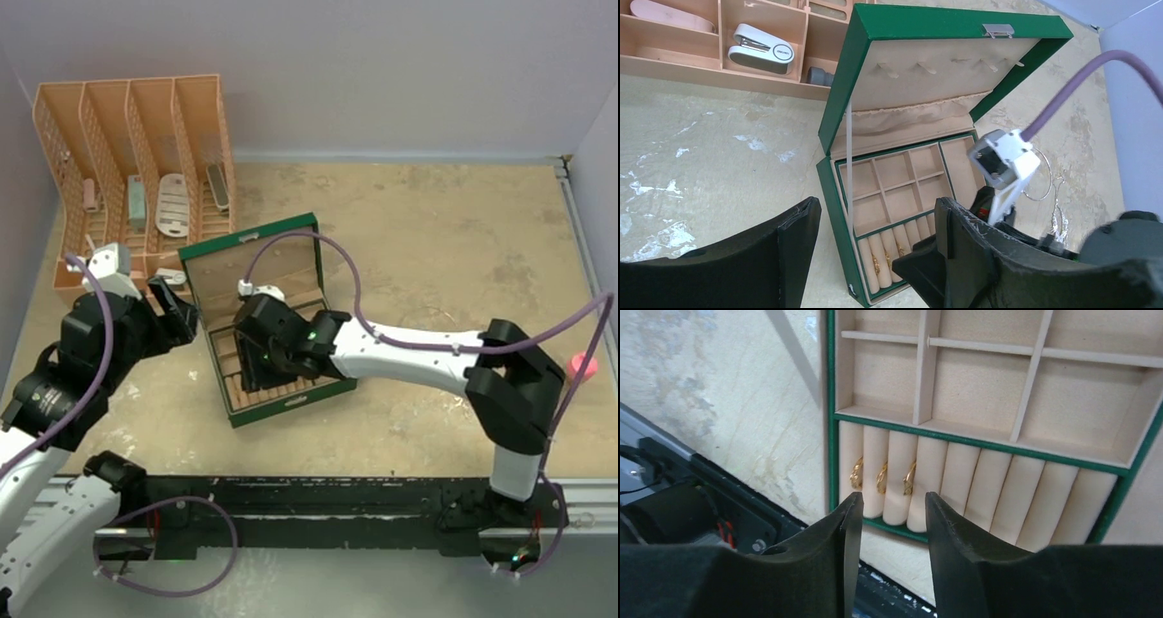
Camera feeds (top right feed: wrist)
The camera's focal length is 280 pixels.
How far forward of the tool tip is the white stapler seen at <760, 48>, along the tool axis? Give it in m. Format: JSON
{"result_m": 0.208}
What's the left-right separation from the fingertips to the white stapler seen at <760, 48>? Give it in m. Format: JSON Count right as positive.
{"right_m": -0.139}
